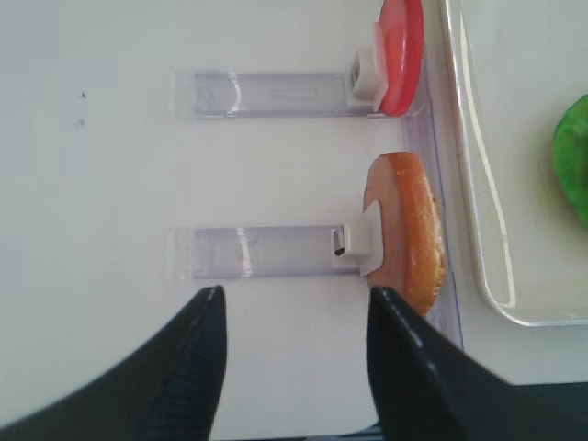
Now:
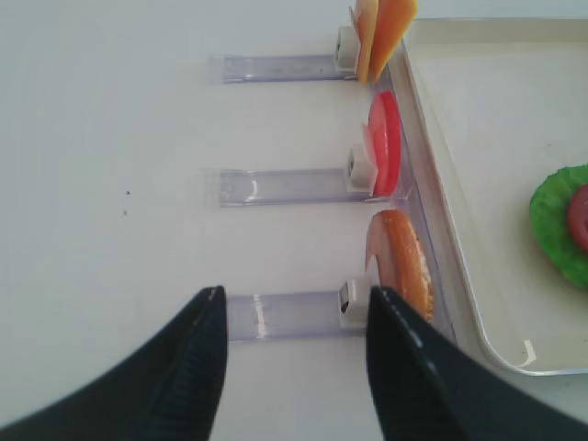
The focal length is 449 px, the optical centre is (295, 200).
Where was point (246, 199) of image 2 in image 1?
[228, 111]
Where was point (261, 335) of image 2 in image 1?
[246, 274]
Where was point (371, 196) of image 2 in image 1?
[376, 111]
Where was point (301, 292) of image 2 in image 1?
[290, 225]
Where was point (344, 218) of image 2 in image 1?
[342, 137]
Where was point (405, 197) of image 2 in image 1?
[415, 114]
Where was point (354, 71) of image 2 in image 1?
out of view
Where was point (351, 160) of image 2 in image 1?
[356, 66]
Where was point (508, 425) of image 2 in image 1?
on the gripper
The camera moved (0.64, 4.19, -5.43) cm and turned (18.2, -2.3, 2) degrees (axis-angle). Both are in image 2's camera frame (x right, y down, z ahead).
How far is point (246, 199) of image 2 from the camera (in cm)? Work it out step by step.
Match in image 1: (228, 111)
Lens distortion: small
Corrected for the turn = (228, 111) rotated by (-18.2, 2.3, -2) degrees = (247, 257)
Disparity in y = 257 - 199 = 58 px
Pixels from centre = 257 - 200 = 57 px
Depth = (focal length · move down - pixels from centre · move ahead) / disparity = (449 · 4.19 - 57 · (-5.43)) / 58 = (1881.31 - (-309.51)) / 58 = 2190.82 / 58 = 37.8 cm
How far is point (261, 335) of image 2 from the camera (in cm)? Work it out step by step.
Match in image 1: (246, 274)
Lens distortion: small
Corrected for the turn = (246, 274) rotated by (-18.2, 2.3, -2) degrees = (265, 435)
Disparity in y = 435 - 335 = 100 px
Pixels from centre = 435 - 200 = 235 px
Depth = (focal length · move down - pixels from centre · move ahead) / disparity = (449 · 4.19 - 235 · (-5.43)) / 100 = (1881.31 - (-1276.05)) / 100 = 3157.36 / 100 = 31.6 cm
